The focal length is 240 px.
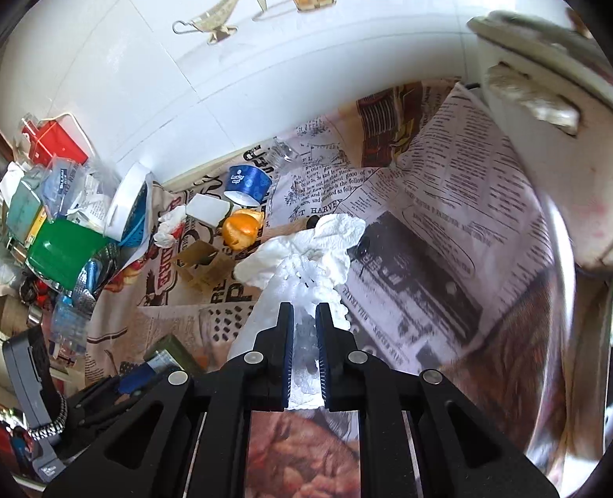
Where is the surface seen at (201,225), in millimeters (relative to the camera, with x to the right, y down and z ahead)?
(-183, -42, 395)

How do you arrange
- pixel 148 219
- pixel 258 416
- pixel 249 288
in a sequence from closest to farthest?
1. pixel 258 416
2. pixel 249 288
3. pixel 148 219

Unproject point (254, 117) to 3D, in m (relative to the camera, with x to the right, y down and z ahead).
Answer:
(-0.088, -0.227, 0.367)

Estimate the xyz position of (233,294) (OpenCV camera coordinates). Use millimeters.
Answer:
(-93, 59, 296)

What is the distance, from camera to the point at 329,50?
0.253 meters

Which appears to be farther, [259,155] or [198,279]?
[259,155]

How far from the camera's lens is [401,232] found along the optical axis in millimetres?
251

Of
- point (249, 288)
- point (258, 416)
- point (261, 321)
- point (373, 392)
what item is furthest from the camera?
point (249, 288)

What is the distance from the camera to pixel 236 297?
11.44 inches

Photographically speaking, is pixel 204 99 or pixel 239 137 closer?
pixel 204 99

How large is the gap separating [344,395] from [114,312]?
489 mm

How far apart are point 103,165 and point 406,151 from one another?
0.666 m

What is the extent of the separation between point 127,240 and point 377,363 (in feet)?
1.679

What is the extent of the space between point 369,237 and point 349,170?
11.9 centimetres

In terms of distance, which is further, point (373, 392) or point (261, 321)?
point (261, 321)

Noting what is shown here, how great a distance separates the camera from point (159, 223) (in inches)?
15.97

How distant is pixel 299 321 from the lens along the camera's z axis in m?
0.122

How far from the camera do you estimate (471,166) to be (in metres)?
0.165

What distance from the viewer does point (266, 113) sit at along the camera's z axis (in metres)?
0.358

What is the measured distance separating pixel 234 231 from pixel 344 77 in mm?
274

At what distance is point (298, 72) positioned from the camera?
28.9 centimetres

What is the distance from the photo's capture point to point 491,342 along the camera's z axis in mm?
138

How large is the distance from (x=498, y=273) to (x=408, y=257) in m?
0.102
